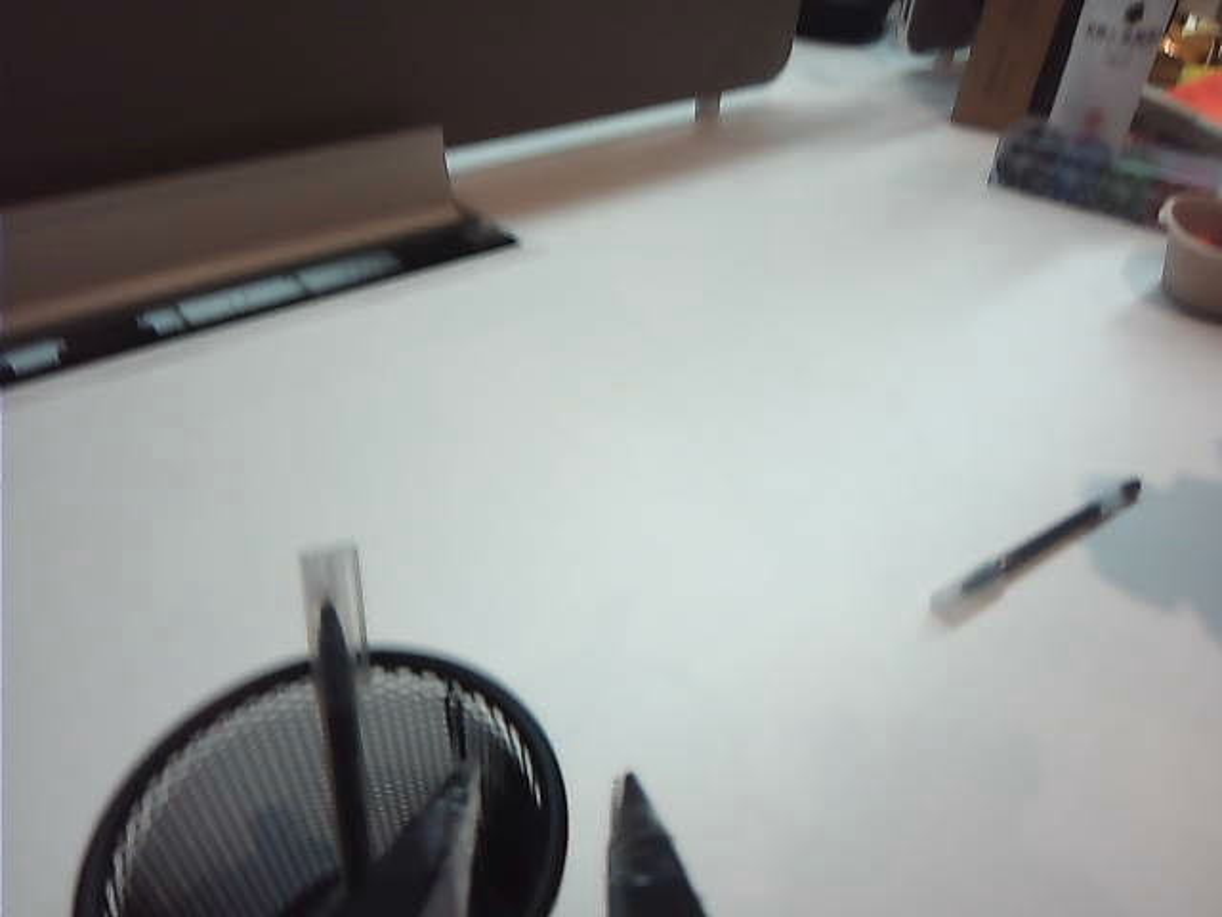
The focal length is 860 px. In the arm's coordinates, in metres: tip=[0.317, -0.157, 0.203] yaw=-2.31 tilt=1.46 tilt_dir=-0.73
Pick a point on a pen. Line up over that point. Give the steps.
Pen: at (990, 577)
Where the gripper would land: below the image
Gap right in the image ≈ 0.155 m
Gap up in the image ≈ 0.217 m
Image right, in the arm's axes = (cos(yaw), sin(yaw)) = (cos(-2.31), sin(-2.31)) = (-0.674, -0.739)
Image up, in the arm's axes = (-sin(yaw), cos(yaw)) = (0.739, -0.674)
Move = gap right × image right + gap up × image up = 0.155 × (-0.674, -0.739) + 0.217 × (0.739, -0.674) = (0.056, -0.261) m
Target = tip + move = (0.317, -0.157) + (0.056, -0.261) = (0.373, -0.418) m
Length of the move = √(0.056² + (-0.261)²) = 0.267 m
Lined up already (within 0.02 m)? 0.267 ≥ 0.02, so no
